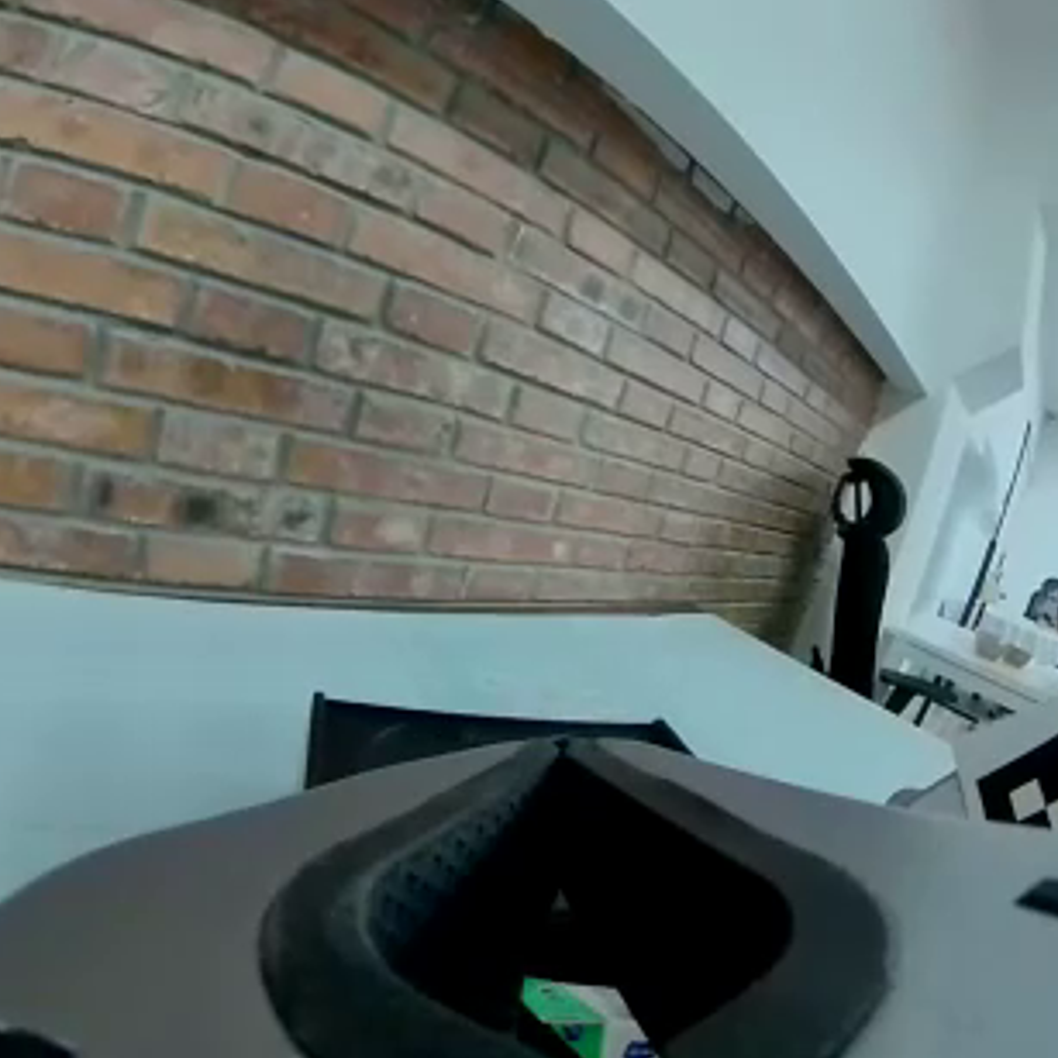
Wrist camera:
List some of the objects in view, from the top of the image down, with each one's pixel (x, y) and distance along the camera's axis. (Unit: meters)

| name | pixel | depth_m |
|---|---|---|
| black cylindrical fan | [870, 504] | 1.049 |
| black tray | [346, 739] | 0.250 |

